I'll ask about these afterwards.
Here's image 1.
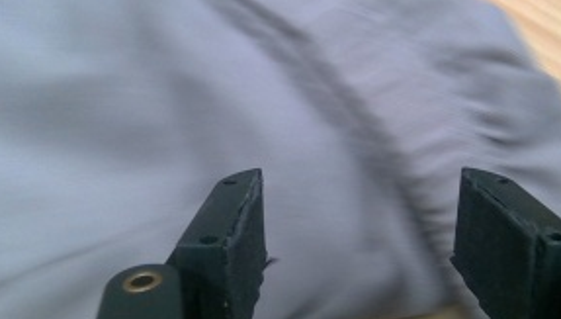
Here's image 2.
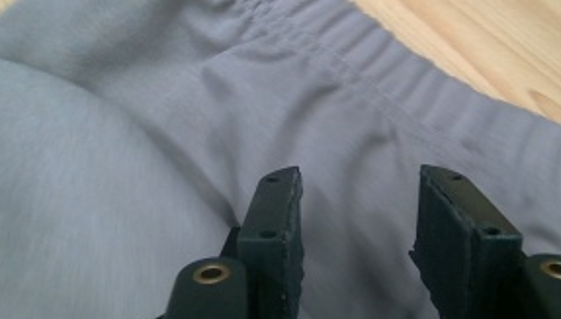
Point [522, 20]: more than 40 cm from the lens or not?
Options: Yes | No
No
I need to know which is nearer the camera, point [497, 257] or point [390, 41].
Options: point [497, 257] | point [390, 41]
point [497, 257]
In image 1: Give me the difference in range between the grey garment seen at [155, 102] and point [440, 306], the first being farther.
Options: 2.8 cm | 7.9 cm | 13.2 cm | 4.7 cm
2.8 cm
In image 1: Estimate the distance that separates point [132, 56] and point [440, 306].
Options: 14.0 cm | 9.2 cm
14.0 cm
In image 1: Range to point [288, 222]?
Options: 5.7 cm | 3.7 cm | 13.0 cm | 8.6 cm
13.0 cm
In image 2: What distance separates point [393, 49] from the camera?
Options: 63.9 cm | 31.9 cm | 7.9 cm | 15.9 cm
15.9 cm
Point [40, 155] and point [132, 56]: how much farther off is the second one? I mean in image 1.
2.9 cm.
